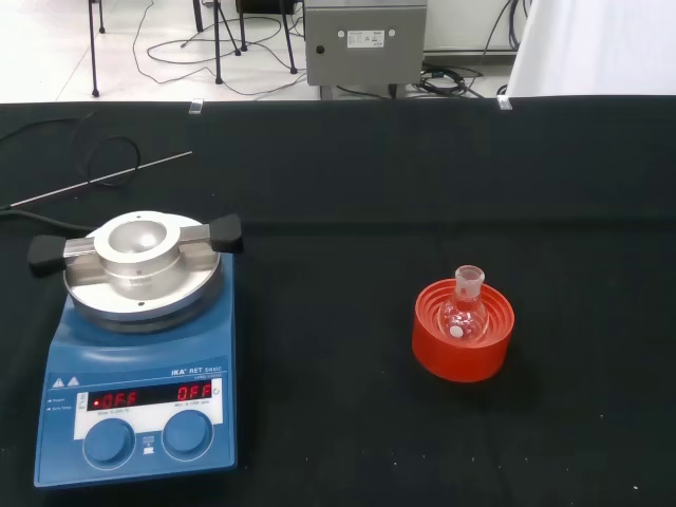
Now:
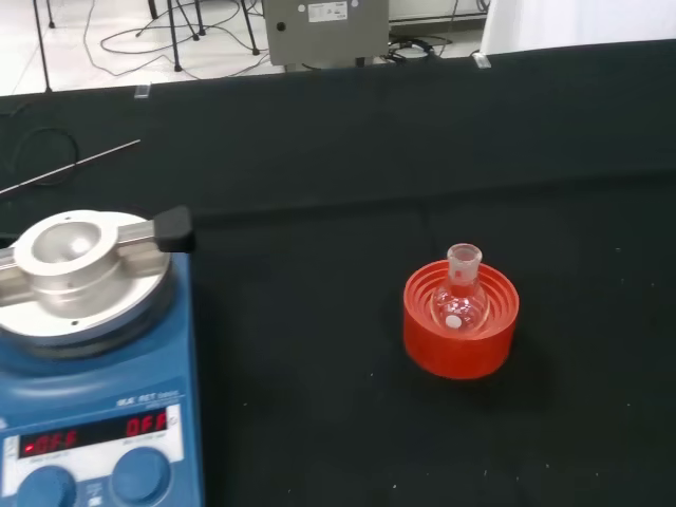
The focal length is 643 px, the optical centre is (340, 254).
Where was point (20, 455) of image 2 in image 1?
[89, 408]
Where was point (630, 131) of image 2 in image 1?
[631, 178]
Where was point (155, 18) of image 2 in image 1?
[201, 31]
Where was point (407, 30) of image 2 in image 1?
[440, 60]
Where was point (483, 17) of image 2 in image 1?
[513, 54]
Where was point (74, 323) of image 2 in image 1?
[140, 304]
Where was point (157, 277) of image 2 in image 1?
[210, 272]
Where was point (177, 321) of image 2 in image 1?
[223, 310]
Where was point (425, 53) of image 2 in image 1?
[455, 84]
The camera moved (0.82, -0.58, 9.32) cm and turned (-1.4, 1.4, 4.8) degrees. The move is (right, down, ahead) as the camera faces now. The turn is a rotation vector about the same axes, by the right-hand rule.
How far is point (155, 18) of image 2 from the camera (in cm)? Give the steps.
Match in image 1: (201, 31)
Lens distortion: small
Without the rotation = (201, 31) rotated by (1.4, -1.4, -4.8) degrees = (164, 25)
Parallax in x = 164 - 155 = 9 px, too small to triangulate
Estimated depth ≈ 275.3 cm
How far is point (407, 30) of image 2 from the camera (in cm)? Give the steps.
Match in image 1: (440, 60)
Lens distortion: small
Without the rotation = (440, 60) rotated by (1.4, -1.4, -4.8) degrees = (407, 36)
Parallax in y = 36 - 30 = 6 px, too small to triangulate
Estimated depth ≈ 253.5 cm
